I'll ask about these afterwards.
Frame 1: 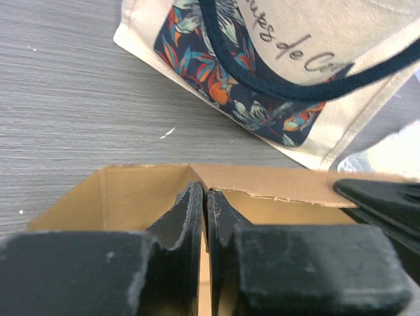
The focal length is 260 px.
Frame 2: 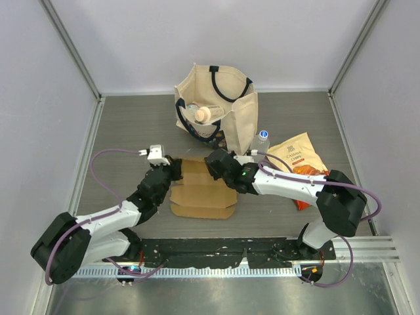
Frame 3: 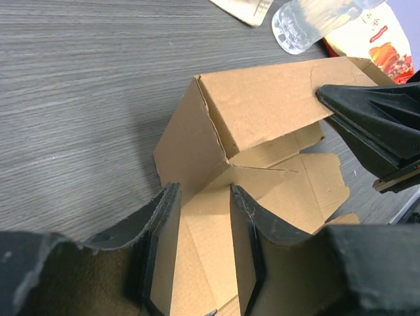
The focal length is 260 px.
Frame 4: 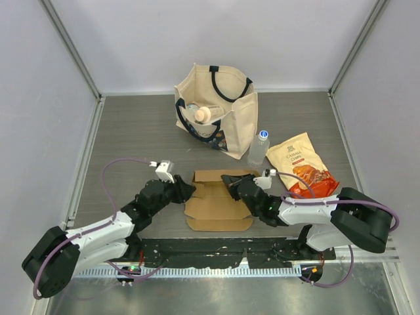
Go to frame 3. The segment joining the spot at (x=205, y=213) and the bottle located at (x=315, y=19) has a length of two hundred fifty-four millimetres.
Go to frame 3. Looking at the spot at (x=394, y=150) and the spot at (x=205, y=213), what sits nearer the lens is the spot at (x=394, y=150).
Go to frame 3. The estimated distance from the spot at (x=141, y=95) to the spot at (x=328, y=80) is one hundred fifty-one millimetres.
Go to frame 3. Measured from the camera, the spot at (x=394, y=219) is four hundred three millimetres away.
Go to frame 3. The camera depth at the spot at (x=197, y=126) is one hundred fifty-one millimetres.
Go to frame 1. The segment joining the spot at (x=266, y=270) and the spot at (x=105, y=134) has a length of two hundred seventy millimetres.
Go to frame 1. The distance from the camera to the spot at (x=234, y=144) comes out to three hundred thirty-three millimetres.
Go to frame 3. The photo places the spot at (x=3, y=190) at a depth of one hundred fifty-three millimetres.
